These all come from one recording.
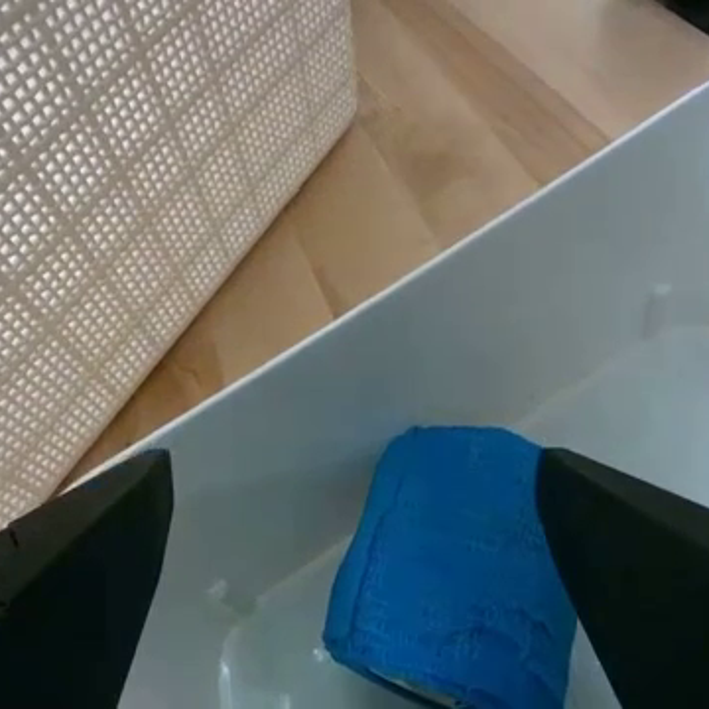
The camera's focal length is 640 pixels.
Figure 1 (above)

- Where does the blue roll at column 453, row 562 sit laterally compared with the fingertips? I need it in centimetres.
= right 2.1
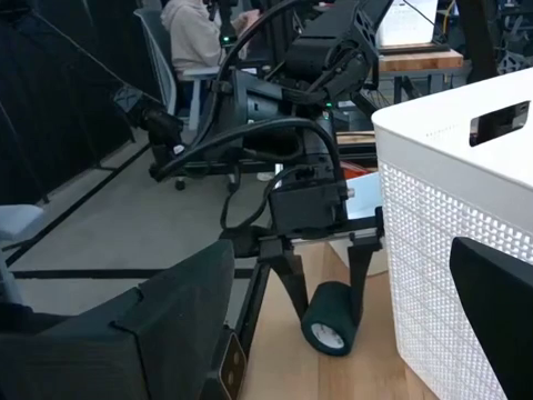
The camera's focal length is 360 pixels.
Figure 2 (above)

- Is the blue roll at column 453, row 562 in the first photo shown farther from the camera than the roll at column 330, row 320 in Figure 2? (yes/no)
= No.
